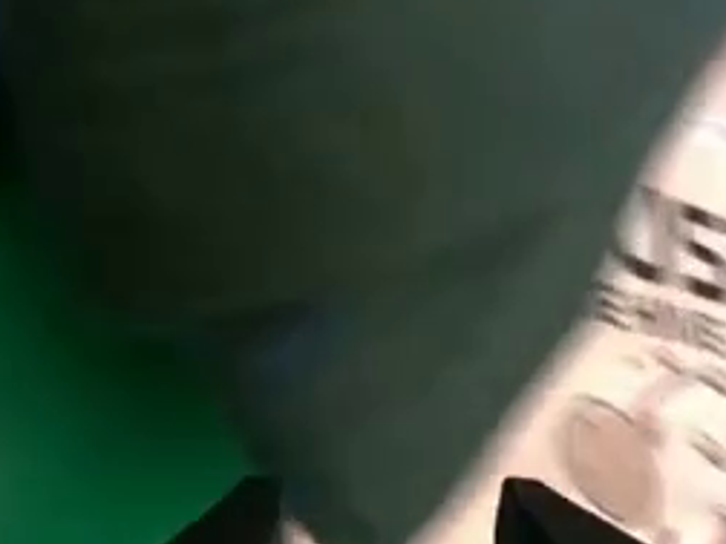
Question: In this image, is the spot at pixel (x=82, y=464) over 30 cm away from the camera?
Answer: No.

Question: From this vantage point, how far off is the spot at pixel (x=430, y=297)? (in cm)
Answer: 12.7

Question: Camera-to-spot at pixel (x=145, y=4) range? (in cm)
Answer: 12.2

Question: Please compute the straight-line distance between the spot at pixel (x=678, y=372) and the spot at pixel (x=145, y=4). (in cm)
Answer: 18.7

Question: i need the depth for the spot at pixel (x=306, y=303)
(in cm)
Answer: 12.6

